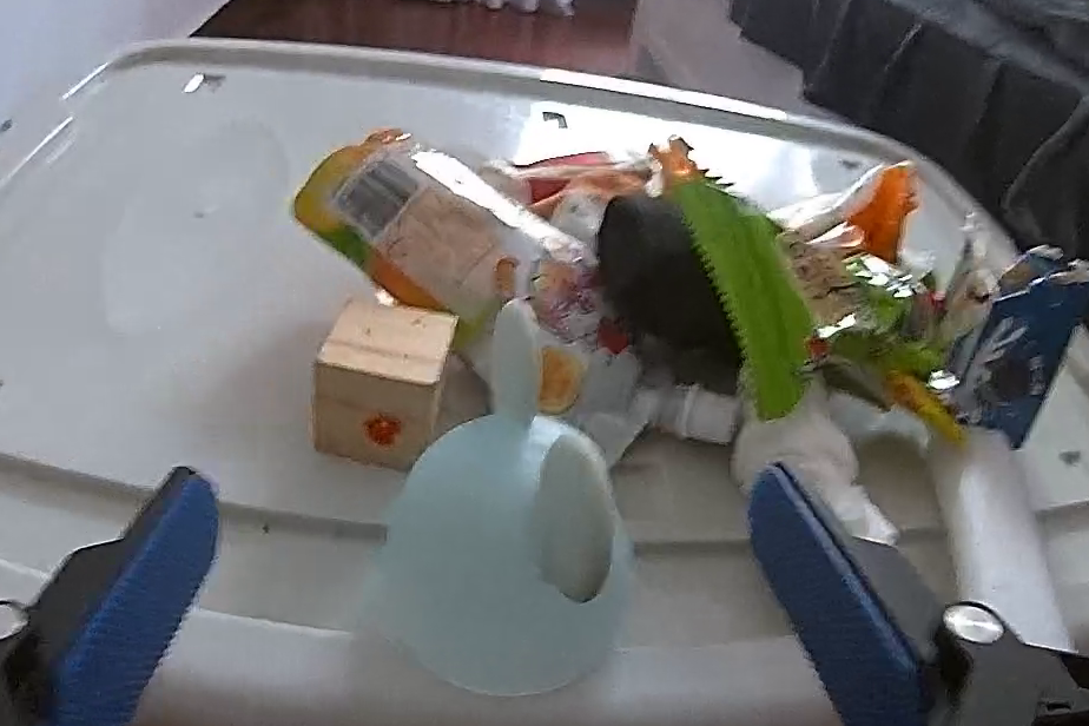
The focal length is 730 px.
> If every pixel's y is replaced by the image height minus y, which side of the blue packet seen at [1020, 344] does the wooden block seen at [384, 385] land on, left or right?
left
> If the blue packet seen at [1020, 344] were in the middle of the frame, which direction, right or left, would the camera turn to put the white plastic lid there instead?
left
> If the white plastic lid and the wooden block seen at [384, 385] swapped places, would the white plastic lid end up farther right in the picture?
yes
